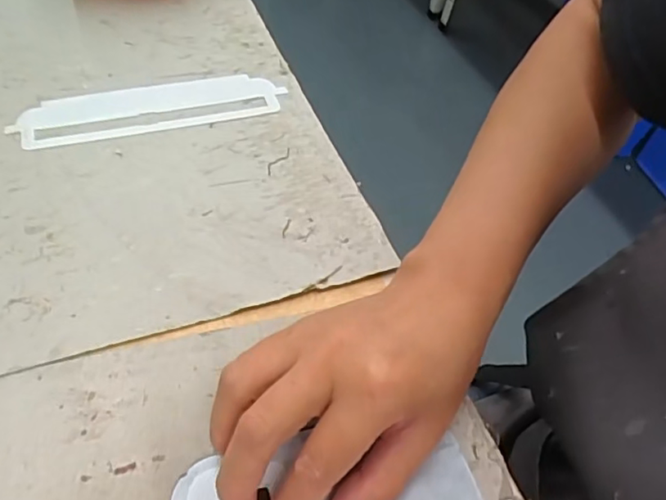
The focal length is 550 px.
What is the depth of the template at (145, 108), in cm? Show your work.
Opposite edges: (5, 131), (285, 88)
Real size ≈ 20.6 cm
Size in the image = sqrt((285 - 5)^2 + (131 - 88)^2) = 283 px
Distance from the camera = focal length * real size / size in the image = 550 * 20.6 / 283 = 40.0 cm
